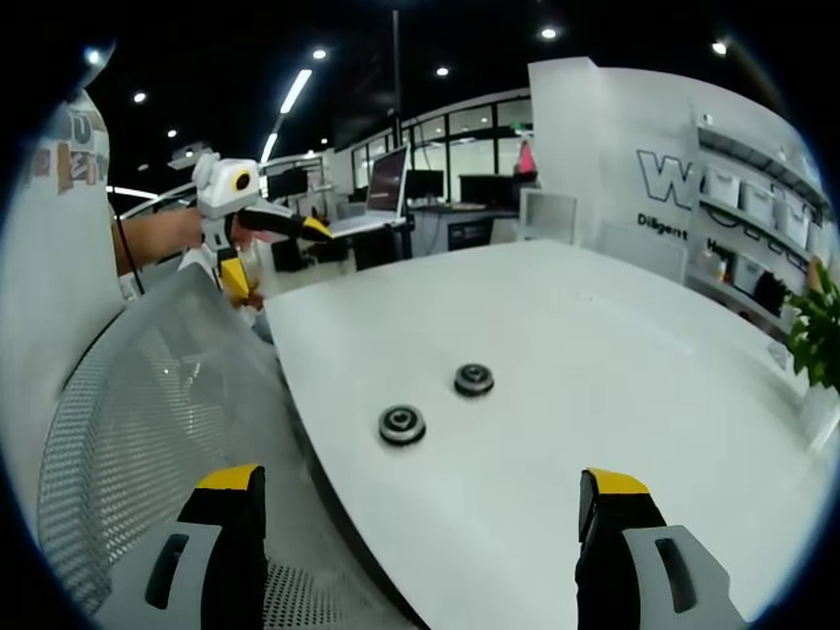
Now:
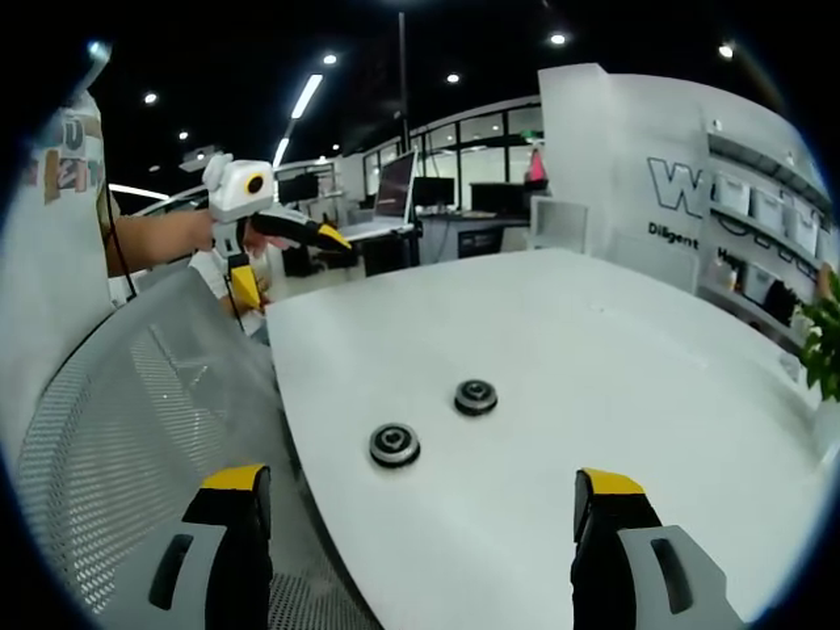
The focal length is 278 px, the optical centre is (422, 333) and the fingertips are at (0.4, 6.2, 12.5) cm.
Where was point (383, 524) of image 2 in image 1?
[395, 498]
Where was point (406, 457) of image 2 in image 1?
[412, 436]
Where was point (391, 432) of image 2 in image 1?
[399, 413]
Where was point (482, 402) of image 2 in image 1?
[480, 384]
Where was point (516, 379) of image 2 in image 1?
[510, 367]
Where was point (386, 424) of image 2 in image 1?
[394, 406]
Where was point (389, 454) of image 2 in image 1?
[397, 433]
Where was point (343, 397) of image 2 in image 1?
[348, 383]
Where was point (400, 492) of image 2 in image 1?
[408, 471]
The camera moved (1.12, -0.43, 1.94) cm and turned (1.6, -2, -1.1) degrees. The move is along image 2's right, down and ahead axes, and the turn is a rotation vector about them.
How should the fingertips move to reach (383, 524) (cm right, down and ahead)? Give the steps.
Match in image 1: (395, 498)
Lens distortion: too large to triangulate
Depth by eye ≈ 16.9 cm
Right of the camera ≈ -2.9 cm
Down from the camera ≈ 14.1 cm
From the fingertips = (right, down, depth) - fingertips = (-2.9, 14.1, 16.9) - (0.4, 6.2, 12.5) = (-3.3, 7.9, 4.4) cm
Would the fingertips close on that exact spot? no
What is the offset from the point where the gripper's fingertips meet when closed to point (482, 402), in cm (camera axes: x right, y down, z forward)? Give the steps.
Match in image 1: (480, 384)
Lens distortion: small
Without the rotation = (480, 384) rotated by (-1.6, 2, 1.1) degrees = (489, 394)
Shift in y = 394 - 402 = -8 px, too small to triangulate
Depth by eye ≈ 26.1 cm
Right of the camera ≈ 5.8 cm
Down from the camera ≈ 6.7 cm
From the fingertips = (right, down, depth) - fingertips = (5.8, 6.7, 26.1) - (0.4, 6.2, 12.5) = (5.4, 0.5, 13.6) cm
Would the fingertips close on that exact spot? no
